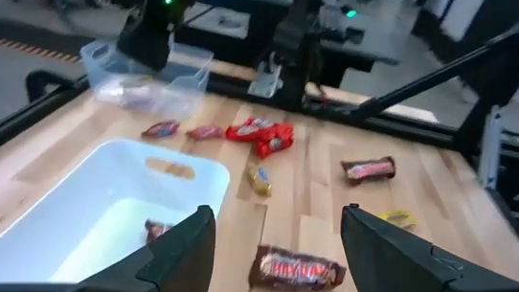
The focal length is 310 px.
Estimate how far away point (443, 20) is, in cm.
462.3
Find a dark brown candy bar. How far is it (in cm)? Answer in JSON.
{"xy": [283, 270], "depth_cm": 30.2}
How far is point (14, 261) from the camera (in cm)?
23.1
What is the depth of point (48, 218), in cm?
25.7
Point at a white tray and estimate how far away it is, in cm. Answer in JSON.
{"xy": [78, 233], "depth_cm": 30.6}
